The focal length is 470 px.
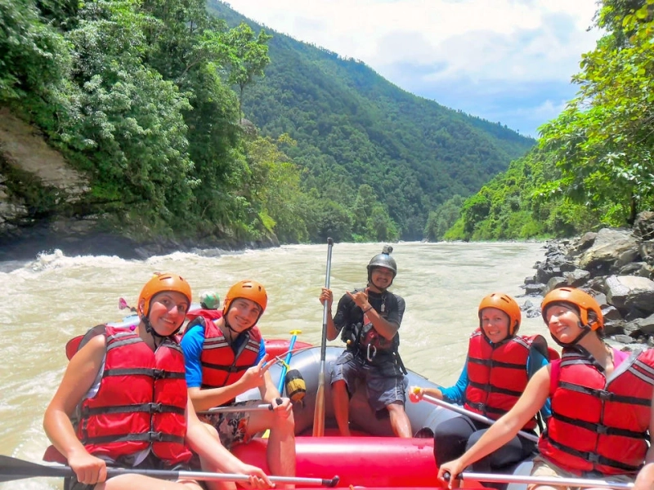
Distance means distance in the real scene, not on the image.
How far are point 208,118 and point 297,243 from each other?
1853 centimetres

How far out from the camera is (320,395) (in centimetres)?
319

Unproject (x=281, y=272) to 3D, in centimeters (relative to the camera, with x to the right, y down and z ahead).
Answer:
(-137, 83, 1416)

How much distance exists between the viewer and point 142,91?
13.9m

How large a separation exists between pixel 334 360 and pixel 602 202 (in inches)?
317

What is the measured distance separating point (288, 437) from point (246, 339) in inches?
22.0

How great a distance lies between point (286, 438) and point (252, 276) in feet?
35.6

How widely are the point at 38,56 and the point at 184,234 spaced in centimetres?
914

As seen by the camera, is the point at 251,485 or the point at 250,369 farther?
the point at 250,369

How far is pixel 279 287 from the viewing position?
11266 millimetres

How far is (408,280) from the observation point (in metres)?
13.3

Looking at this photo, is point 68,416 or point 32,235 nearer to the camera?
point 68,416

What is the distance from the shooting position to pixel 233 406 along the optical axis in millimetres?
2432

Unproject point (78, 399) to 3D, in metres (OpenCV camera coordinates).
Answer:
(-0.95, 0.59, 1.79)

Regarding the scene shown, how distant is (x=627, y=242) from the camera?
941 cm

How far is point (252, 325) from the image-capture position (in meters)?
2.49

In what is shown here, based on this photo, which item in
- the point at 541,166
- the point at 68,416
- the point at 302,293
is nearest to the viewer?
the point at 68,416

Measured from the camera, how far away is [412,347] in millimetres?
6832

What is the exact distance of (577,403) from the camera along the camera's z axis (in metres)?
1.90

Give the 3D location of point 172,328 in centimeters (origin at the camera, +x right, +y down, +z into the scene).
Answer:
(-66, 36, 202)

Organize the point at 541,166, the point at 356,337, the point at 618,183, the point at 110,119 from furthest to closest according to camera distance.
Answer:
the point at 541,166
the point at 110,119
the point at 618,183
the point at 356,337

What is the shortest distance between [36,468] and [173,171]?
52.8 ft

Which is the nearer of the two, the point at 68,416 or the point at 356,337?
the point at 68,416
